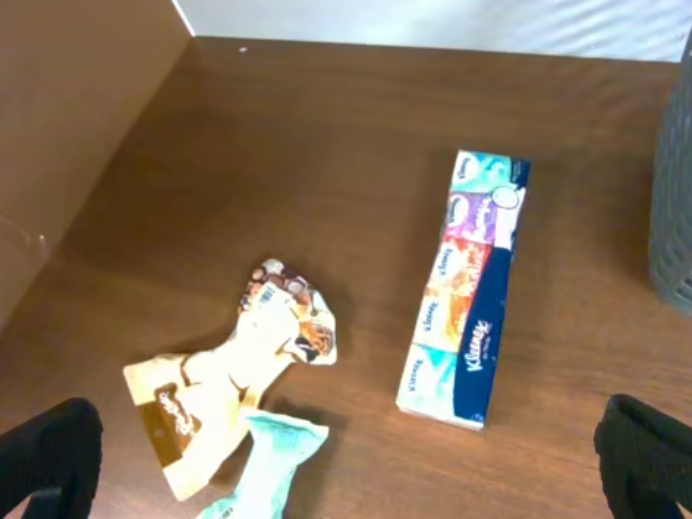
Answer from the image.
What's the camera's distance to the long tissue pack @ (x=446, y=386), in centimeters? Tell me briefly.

Roughly 39.4 centimeters from the viewpoint.

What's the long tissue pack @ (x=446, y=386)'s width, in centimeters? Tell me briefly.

Somewhere near 6.9 centimeters.

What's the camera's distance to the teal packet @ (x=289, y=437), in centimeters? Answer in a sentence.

Its depth is about 42.9 centimeters.

